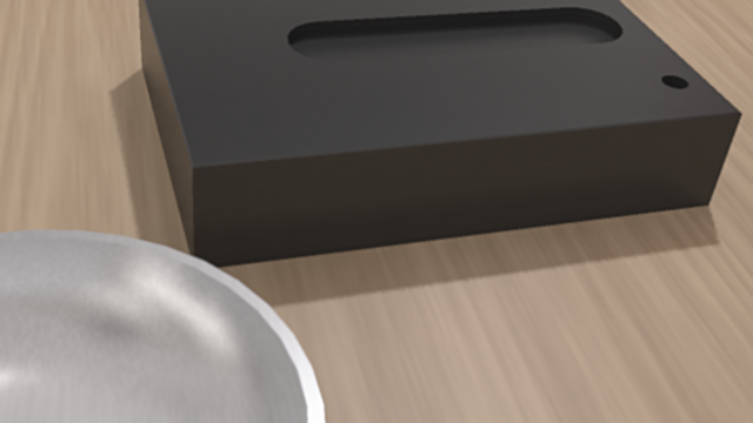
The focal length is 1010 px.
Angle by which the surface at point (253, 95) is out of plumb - 90°
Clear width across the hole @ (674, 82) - 0.3 in
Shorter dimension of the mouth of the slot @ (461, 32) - 1.1 in
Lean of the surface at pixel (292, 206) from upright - 0°
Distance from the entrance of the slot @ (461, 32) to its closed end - 0.2 in
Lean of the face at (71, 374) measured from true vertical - 68°
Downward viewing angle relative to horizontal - 37°
